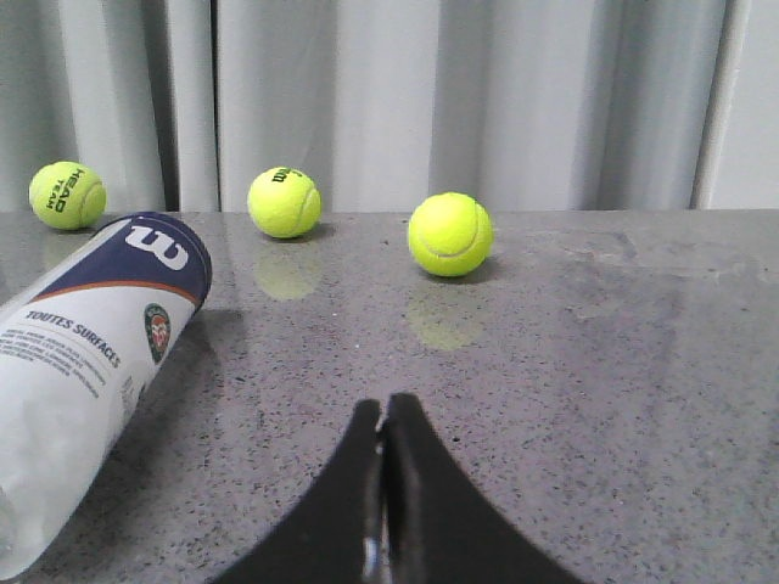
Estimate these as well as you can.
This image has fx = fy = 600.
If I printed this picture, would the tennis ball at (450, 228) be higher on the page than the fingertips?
yes

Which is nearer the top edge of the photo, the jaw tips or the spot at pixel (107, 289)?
the spot at pixel (107, 289)

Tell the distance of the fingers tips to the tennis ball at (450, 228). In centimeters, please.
33.9

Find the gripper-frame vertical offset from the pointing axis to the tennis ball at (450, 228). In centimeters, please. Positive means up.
-5.0

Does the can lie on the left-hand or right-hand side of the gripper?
left

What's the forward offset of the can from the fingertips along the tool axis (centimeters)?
12.1

